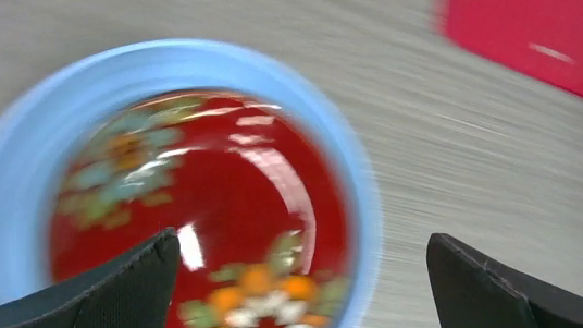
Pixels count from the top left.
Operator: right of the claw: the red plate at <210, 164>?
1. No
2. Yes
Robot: 1
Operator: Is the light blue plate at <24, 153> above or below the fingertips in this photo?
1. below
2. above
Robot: 2
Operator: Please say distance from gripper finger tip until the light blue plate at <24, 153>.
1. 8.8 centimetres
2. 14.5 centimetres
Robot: 2
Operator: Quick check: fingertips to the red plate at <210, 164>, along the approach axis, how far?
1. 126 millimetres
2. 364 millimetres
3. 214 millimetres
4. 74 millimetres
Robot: 4
